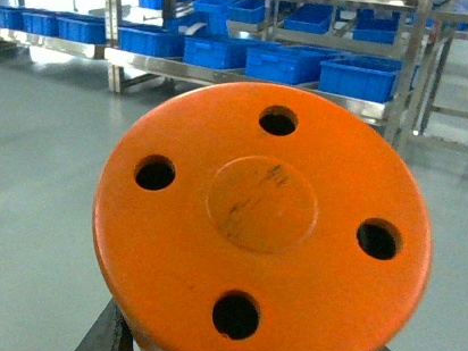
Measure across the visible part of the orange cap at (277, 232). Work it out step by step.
True span ≈ 4.7 cm
Endpoints: (94, 232), (429, 232)
Span in the image = 429 - 94 = 335 px
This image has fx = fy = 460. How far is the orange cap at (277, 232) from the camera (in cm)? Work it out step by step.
Distance = focal length · true span / span in the image = 460 · 4.7 / 335 = 6.5 cm
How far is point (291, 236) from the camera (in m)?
0.062
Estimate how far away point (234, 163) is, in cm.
6.5
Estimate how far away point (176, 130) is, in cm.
6.8
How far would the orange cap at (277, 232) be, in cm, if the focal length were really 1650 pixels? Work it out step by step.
Distance = focal length · true span / span in the image = 1650 · 4.7 / 335 = 23.1 cm
